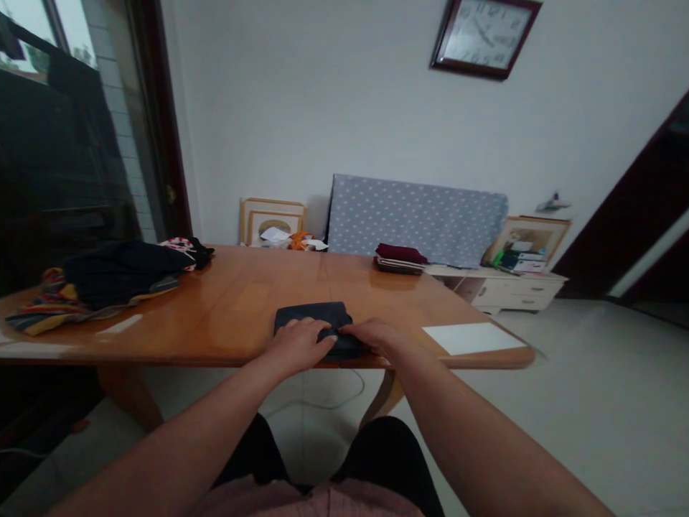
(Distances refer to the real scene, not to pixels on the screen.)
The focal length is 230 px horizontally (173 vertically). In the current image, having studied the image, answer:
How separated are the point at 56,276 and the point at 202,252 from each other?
1.261ft

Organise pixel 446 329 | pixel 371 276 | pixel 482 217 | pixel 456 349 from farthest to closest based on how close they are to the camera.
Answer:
pixel 482 217 → pixel 371 276 → pixel 446 329 → pixel 456 349

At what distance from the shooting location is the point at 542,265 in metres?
2.145

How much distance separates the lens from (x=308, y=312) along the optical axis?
484 mm

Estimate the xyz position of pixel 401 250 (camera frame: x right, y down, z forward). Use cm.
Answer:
(23.7, -4.2, 99.0)

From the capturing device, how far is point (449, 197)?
166.9 centimetres

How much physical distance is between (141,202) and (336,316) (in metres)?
1.682

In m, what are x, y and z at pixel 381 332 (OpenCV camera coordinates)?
(0.057, 0.158, 0.365)

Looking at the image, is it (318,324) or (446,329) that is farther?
(446,329)

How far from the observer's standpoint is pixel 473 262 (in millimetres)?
2039

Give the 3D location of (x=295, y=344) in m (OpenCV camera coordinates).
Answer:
(-0.075, 0.170, 0.329)

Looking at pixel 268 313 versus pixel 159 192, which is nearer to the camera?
pixel 268 313

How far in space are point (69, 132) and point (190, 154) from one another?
150.0 cm

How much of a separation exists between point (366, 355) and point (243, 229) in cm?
167.9

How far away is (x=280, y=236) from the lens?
1682 mm

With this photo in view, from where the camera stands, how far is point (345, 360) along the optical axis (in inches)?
17.27

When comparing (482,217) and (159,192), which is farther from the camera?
(482,217)

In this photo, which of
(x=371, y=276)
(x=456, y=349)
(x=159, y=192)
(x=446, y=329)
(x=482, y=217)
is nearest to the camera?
(x=456, y=349)

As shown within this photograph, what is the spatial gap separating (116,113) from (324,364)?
5.912ft

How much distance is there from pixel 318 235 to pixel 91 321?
134.5cm

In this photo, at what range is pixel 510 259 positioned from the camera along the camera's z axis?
213.3cm

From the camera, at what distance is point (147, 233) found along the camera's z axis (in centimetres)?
148.3

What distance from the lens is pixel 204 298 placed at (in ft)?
1.843
